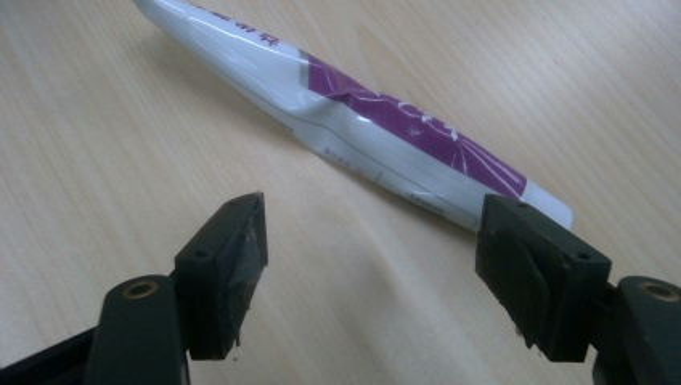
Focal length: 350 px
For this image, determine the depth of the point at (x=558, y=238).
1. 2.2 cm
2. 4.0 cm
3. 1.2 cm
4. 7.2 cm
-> 4. 7.2 cm
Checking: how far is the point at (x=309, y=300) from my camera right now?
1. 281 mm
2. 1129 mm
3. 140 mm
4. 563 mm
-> 3. 140 mm
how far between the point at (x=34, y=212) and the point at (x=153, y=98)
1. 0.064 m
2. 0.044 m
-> 1. 0.064 m
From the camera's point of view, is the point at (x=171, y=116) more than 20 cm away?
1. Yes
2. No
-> 2. No
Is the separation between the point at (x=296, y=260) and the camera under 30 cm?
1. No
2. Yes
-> 2. Yes
